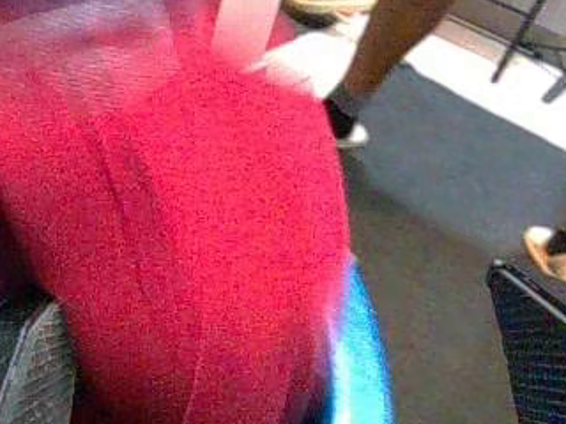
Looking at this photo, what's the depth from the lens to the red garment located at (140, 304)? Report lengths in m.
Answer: 0.096 m
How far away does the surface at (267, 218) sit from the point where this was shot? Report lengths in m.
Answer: 0.110 m
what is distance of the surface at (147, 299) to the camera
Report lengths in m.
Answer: 0.097 m
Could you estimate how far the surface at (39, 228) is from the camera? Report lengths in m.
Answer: 0.092 m
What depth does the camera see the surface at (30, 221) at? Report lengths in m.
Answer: 0.092 m
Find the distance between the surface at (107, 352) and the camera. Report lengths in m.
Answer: 0.096 m
